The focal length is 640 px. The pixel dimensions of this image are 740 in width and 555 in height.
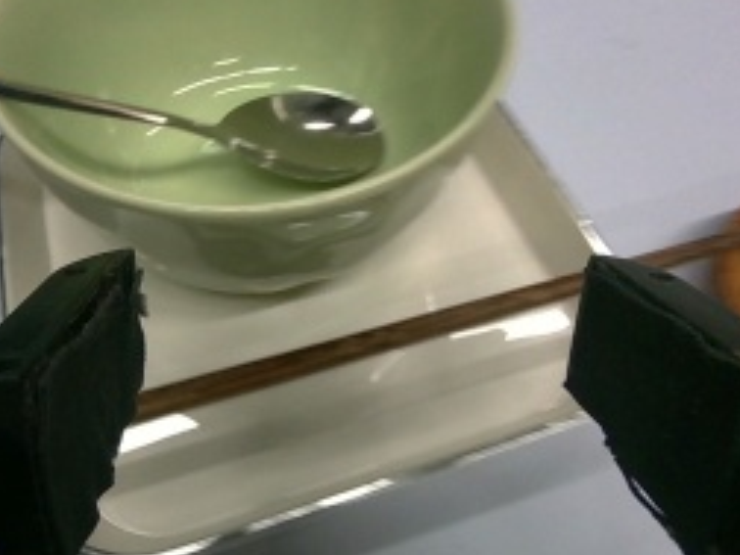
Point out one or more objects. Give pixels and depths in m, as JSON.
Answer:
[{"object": "spoon", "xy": [300, 130], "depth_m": 0.173}, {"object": "thin brown chopstick", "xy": [383, 336], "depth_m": 0.148}, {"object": "white square dish", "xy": [500, 215], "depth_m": 0.194}, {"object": "green bowl", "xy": [245, 83], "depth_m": 0.197}]

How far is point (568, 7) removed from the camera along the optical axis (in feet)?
0.824

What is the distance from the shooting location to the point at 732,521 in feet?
0.235

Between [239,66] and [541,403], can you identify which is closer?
[541,403]

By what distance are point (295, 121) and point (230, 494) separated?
99 millimetres

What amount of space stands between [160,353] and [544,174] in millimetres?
115

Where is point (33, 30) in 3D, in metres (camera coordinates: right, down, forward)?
(-0.083, -0.061, 0.147)

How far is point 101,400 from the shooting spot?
0.076 meters

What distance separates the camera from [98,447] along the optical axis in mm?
75

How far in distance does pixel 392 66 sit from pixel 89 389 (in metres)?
0.145

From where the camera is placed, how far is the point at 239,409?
0.156 metres

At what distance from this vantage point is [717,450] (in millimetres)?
72

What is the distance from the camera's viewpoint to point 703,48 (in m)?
0.242

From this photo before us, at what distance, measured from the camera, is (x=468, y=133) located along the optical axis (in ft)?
0.407

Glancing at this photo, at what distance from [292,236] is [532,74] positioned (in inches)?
5.70

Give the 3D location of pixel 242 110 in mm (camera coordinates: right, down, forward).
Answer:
(-36, -47, 175)

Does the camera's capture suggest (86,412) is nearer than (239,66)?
Yes

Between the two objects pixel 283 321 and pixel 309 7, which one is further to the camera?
pixel 309 7
